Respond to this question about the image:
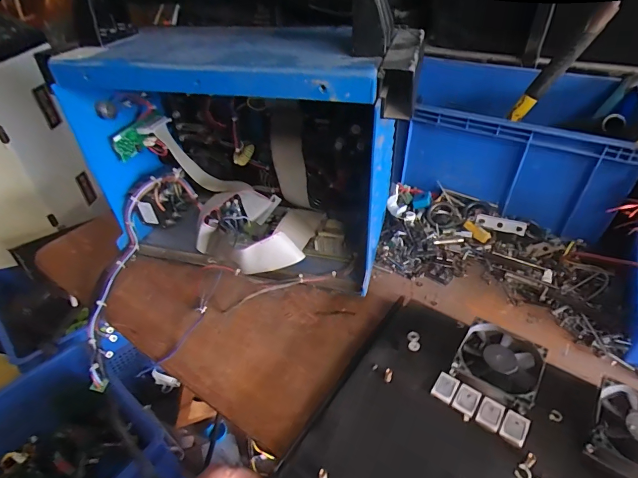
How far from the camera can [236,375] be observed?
443 mm

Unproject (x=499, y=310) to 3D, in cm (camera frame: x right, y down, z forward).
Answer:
(24.7, 9.9, 50.5)

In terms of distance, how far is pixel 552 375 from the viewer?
396 millimetres

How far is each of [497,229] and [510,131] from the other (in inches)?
5.82

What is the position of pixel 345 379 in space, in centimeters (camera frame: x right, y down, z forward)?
(3.0, 15.7, 41.1)

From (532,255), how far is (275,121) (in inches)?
17.19

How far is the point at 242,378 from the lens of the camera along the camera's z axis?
44.0cm

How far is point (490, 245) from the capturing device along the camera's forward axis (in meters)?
0.573

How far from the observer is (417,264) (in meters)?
0.577

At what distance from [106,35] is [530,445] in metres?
0.658

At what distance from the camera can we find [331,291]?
531mm

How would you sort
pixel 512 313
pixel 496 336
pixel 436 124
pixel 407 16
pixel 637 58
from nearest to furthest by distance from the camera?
1. pixel 496 336
2. pixel 512 313
3. pixel 436 124
4. pixel 637 58
5. pixel 407 16

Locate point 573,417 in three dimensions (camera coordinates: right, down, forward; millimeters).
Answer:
(254, 178, 367)

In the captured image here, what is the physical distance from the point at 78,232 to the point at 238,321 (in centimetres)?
32.9

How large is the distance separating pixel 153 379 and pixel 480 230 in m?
1.032

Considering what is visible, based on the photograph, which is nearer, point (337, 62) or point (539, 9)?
point (337, 62)

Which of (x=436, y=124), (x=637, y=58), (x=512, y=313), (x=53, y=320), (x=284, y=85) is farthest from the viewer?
(x=53, y=320)

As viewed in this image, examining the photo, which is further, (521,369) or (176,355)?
(176,355)

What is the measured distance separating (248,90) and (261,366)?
315 mm

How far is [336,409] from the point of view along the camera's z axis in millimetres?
384

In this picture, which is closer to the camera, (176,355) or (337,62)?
(337,62)

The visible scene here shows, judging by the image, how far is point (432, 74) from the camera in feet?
2.641

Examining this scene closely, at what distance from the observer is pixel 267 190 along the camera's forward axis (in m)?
0.618
